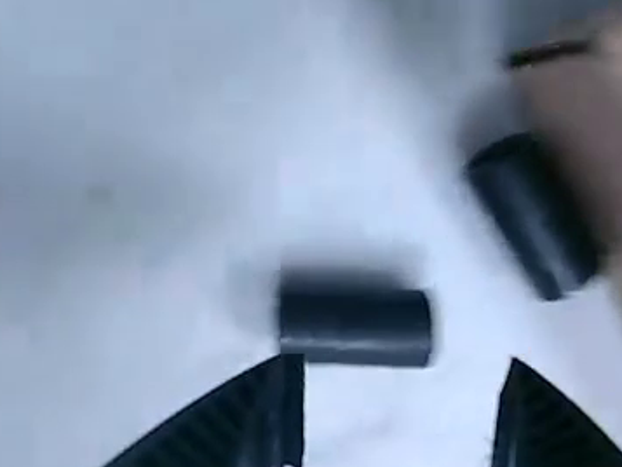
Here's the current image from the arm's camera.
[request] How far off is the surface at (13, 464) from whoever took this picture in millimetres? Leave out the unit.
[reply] 177
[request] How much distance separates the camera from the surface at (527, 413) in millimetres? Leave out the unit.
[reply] 116
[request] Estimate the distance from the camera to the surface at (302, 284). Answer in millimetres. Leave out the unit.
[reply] 176
